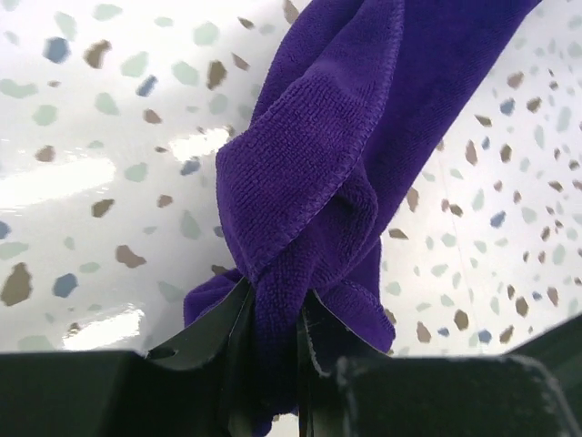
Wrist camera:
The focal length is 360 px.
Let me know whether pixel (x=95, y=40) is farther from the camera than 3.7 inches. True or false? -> true
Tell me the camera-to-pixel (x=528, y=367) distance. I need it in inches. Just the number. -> 1.3
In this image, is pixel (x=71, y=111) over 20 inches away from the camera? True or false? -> false
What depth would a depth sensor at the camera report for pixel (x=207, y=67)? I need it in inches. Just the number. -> 9.5
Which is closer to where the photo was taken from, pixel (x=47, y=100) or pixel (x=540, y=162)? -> pixel (x=47, y=100)
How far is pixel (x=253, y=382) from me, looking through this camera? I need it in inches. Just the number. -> 4.1
